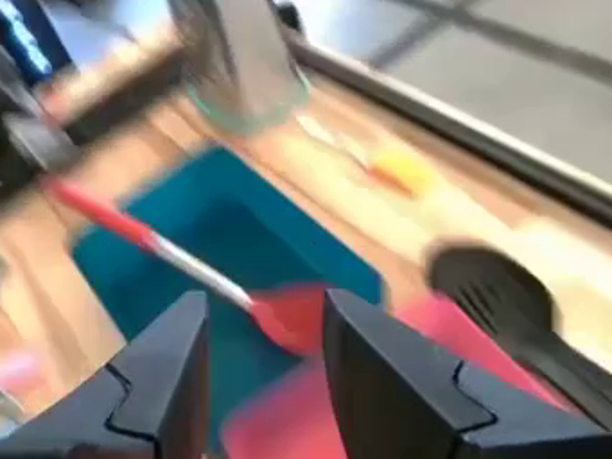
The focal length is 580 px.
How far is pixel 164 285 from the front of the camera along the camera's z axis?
566 millimetres

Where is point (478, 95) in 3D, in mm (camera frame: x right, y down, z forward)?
(527, -418, 1904)

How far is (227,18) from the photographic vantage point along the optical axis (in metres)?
0.595

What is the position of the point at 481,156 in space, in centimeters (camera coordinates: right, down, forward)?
(16.7, -7.1, 59.3)

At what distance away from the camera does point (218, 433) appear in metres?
0.463

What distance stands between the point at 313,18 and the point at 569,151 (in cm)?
115.8

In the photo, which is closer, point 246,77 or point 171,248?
point 171,248

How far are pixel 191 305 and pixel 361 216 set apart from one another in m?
0.486

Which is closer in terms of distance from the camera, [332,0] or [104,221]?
[104,221]

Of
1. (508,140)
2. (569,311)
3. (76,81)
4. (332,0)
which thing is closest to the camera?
(569,311)

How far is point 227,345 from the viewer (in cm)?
51.1

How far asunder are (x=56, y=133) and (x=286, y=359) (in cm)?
44.3

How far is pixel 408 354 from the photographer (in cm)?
8.2

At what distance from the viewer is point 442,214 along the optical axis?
560mm

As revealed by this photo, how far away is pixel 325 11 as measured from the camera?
2386mm

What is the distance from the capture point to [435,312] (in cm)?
44.1

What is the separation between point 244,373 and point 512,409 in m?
0.442

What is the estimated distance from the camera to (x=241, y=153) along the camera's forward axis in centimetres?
66.7

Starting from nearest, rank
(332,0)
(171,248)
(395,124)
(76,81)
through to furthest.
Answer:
1. (171,248)
2. (395,124)
3. (76,81)
4. (332,0)

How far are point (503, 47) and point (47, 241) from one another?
1.790m

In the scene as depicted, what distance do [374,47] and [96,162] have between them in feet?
5.425

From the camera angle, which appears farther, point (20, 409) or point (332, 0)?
point (332, 0)

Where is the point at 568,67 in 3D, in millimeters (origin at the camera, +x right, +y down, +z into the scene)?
(795, -501, 1910)
